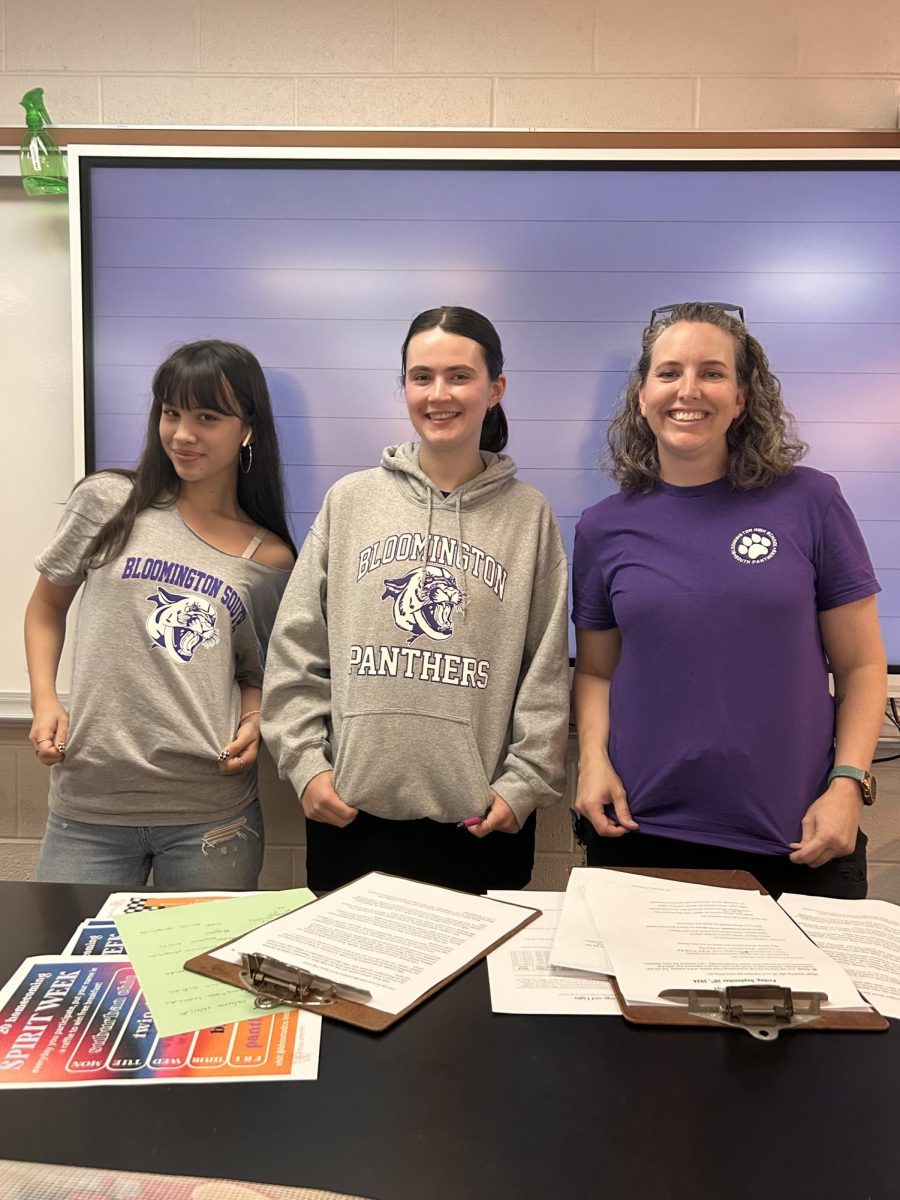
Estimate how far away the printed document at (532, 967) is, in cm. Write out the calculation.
Edges: (490, 1007), (620, 1008)
Physical size ≈ 12.9 cm
Size in the image = sqrt((620 - 490)^2 + (1008 - 1007)^2) = 130 px
Focal length ≈ 860 px
Distance from the camera = focal length * physical size / size in the image = 860 * 12.9 / 130 = 85.3 cm
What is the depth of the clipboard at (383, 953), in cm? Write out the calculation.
Edges: (187, 969), (536, 913)
Physical size ≈ 33.6 cm
Size in the image = sqrt((536 - 187)^2 + (969 - 913)^2) = 353 px
Distance from the camera = focal length * physical size / size in the image = 860 * 33.6 / 353 = 81.9 cm
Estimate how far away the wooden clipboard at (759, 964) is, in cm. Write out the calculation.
Edges: (613, 988), (887, 1022)
Physical size ≈ 25.7 cm
Size in the image = sqrt((887 - 613)^2 + (1022 - 988)^2) = 276 px
Distance from the camera = focal length * physical size / size in the image = 860 * 25.7 / 276 = 80.1 cm
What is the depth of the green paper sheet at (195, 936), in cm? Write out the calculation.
Edges: (158, 1032), (310, 893)
Physical size ≈ 21.7 cm
Size in the image = sqrt((310 - 158)^2 + (1032 - 893)^2) = 206 px
Distance from the camera = focal length * physical size / size in the image = 860 * 21.7 / 206 = 90.6 cm
